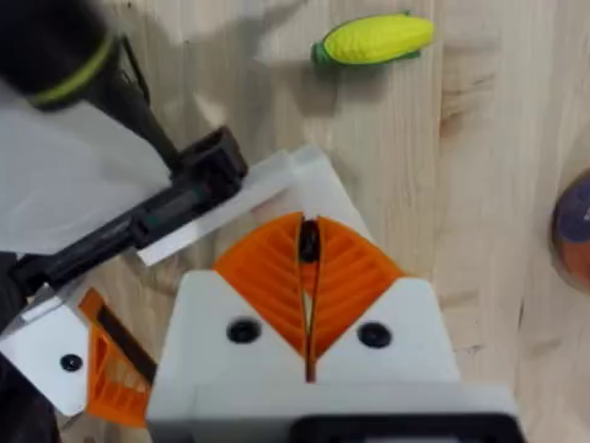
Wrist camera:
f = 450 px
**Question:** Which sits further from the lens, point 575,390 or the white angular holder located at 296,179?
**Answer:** point 575,390

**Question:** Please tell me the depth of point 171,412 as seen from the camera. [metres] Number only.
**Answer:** 0.103

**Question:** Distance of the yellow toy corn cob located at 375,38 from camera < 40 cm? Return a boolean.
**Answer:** true

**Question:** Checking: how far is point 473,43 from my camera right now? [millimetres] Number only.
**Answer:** 359

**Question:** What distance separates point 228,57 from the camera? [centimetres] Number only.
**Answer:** 34.4

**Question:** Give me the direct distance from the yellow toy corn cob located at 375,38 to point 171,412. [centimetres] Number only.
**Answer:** 29.2

